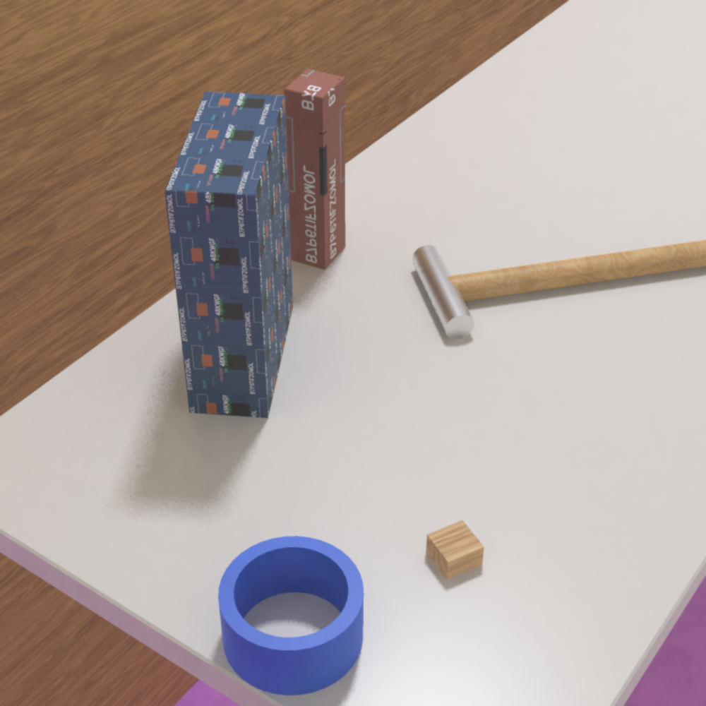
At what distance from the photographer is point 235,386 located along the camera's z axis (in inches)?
39.43

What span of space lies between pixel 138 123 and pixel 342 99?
12.76 inches

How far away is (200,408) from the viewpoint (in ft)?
3.35

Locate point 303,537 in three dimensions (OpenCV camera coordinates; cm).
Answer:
(-3.4, 12.7, 85.8)

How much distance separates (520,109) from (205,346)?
1.991 ft

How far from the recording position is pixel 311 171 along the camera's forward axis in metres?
1.12

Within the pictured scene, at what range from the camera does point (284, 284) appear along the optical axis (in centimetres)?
106.9

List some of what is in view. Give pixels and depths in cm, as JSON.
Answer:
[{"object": "hammer", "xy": [540, 277], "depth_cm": 113.9}, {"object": "block", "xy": [455, 549], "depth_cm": 88.7}]

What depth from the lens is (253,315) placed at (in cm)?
95.3

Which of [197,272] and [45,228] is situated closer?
[197,272]

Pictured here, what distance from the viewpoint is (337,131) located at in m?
1.11

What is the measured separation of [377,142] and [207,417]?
46.9 cm

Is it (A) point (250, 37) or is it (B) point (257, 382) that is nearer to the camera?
(B) point (257, 382)

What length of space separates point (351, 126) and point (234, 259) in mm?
827

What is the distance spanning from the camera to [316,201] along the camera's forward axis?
1135 millimetres

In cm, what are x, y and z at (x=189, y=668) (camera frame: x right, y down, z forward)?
(-11.3, 21.8, 85.9)

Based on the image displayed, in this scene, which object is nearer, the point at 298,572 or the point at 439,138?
the point at 298,572

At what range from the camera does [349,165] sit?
132.8 centimetres
